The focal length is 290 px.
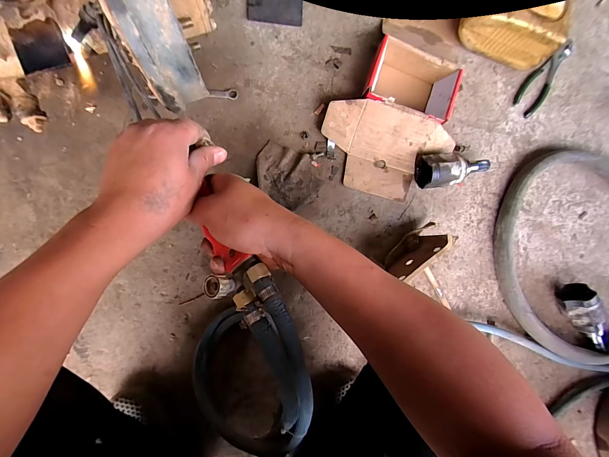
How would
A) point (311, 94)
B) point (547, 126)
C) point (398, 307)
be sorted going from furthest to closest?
point (547, 126)
point (311, 94)
point (398, 307)

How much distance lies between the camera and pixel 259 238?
24.7cm

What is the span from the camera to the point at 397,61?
2.074 ft

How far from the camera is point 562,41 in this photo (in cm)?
60.4

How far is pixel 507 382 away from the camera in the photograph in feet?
0.66

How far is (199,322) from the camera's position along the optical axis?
1.942 ft

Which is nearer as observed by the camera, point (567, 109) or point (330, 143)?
point (330, 143)

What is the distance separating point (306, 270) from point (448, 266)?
0.53 m

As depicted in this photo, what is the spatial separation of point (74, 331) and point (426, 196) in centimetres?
66.5

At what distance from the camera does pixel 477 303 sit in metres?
0.66

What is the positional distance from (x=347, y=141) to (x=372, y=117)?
0.07 meters

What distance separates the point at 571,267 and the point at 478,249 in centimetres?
24.3

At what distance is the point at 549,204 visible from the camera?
27.46 inches

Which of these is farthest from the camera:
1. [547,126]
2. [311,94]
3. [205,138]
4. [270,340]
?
[547,126]

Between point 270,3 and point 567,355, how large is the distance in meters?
1.02

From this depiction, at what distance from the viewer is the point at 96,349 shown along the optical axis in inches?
22.40

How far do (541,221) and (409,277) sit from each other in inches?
16.20

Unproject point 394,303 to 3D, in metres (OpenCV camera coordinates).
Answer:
(0.073, 0.060, 0.232)

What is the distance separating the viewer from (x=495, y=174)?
2.255 ft

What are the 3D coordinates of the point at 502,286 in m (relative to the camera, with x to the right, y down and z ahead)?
(0.455, 0.134, 0.659)

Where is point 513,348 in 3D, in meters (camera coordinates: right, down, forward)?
(0.481, 0.277, 0.663)

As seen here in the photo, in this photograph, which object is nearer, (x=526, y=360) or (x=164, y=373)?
(x=164, y=373)

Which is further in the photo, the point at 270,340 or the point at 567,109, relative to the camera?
the point at 567,109
